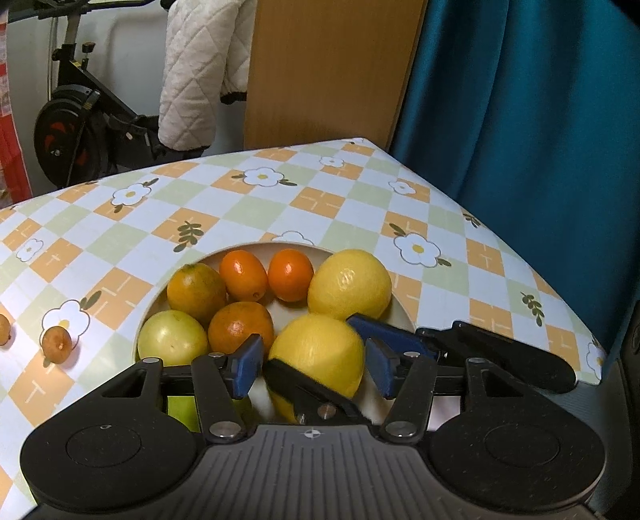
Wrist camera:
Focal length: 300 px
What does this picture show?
A black gripper with blue parts reaches over a plate of yellow, orange and green fruit on a checkered, flower-patterned tablecloth, with a blue curtain and an exercise bike behind.
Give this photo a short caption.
Gripper reaching over a fruit plate
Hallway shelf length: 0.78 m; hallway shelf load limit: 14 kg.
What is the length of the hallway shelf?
0.78 m
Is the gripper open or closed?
Open
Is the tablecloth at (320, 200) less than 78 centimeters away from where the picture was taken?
yes
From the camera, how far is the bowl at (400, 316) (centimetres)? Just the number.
22
